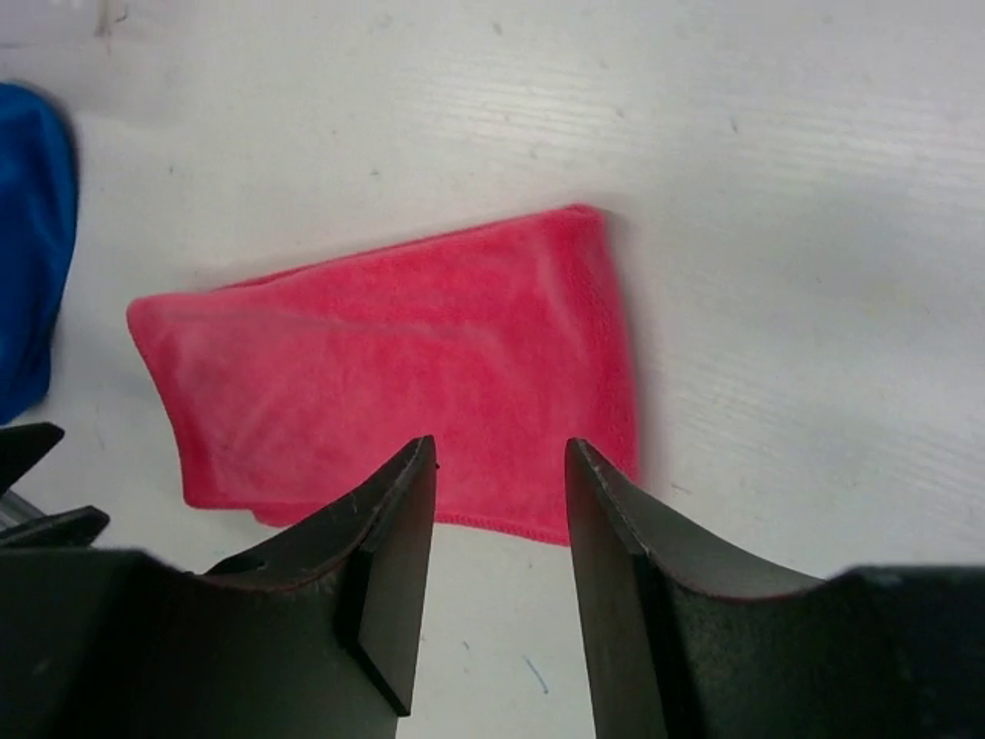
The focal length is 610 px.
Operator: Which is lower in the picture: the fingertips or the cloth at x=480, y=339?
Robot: the fingertips
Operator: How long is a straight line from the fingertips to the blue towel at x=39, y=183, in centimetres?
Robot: 44.7 cm
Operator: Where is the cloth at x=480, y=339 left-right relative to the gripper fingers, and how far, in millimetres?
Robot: left by 10 mm
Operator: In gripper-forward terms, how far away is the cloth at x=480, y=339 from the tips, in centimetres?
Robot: 11.5 cm
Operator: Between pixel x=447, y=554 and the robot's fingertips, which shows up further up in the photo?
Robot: the robot's fingertips
